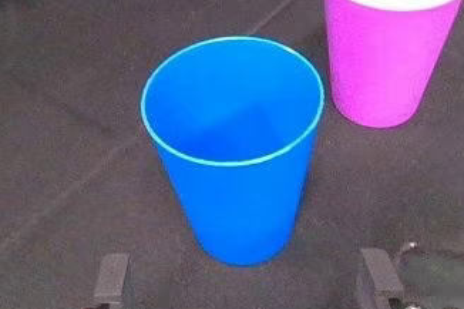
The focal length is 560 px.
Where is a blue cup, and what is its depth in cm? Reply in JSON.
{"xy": [235, 144], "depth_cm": 25.3}
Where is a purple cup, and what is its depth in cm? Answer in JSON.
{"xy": [389, 59], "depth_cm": 24.4}
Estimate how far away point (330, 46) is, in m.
0.267
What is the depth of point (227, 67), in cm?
22.7
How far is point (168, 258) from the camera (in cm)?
24.4
